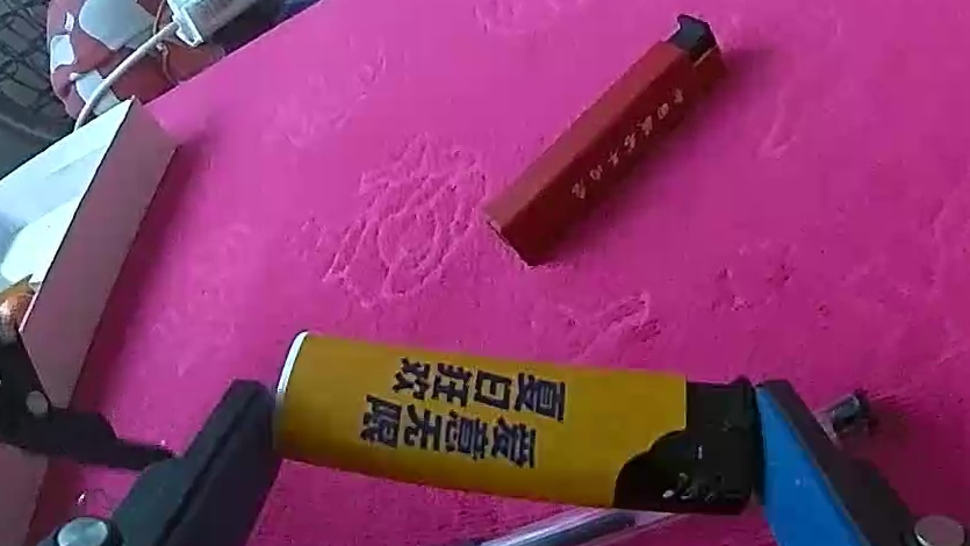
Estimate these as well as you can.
1. If the yellow lighter at pixel (495,426) were pushed to the red lighter at pixel (611,142), would it move closer to the viewer or farther from the viewer?
farther
2. Which vertical direction in the frame gets the red lighter at pixel (611,142) over to the yellow lighter at pixel (495,426)?
down
3. Does the red lighter at pixel (611,142) measure more than 0.01 m in width? (yes/no)
Yes
